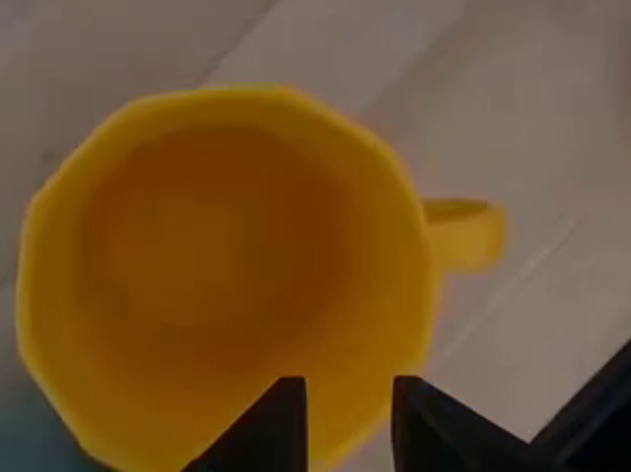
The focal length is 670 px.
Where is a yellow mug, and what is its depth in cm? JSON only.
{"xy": [239, 249], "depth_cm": 22.6}
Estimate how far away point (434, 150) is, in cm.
24.4
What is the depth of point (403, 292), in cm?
15.2
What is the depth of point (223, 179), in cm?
21.8
